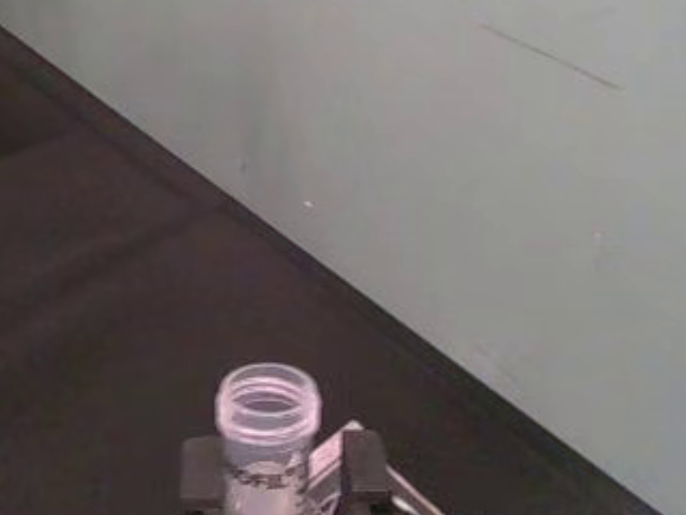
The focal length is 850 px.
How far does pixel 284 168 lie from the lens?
87.4cm

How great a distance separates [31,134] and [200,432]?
0.607 ft

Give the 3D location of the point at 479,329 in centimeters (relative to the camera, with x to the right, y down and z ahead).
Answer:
(12.2, 6.3, 80.2)

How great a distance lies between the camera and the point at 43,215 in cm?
35.4

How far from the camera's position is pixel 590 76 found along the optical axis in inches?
24.96

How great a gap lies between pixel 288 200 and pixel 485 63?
289 mm

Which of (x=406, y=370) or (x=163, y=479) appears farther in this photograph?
(x=406, y=370)

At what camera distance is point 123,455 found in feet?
0.920

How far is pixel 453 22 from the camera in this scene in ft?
2.240

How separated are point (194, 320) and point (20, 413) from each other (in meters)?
0.075

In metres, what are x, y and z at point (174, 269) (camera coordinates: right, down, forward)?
(-0.070, 0.005, 0.348)

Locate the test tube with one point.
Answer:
(266, 415)

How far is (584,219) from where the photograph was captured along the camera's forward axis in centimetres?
68.6

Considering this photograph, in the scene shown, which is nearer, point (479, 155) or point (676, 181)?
point (676, 181)

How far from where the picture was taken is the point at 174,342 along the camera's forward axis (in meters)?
0.320

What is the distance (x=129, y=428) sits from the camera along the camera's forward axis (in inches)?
11.35

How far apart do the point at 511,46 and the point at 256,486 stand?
571 mm

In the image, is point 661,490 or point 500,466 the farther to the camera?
point 661,490
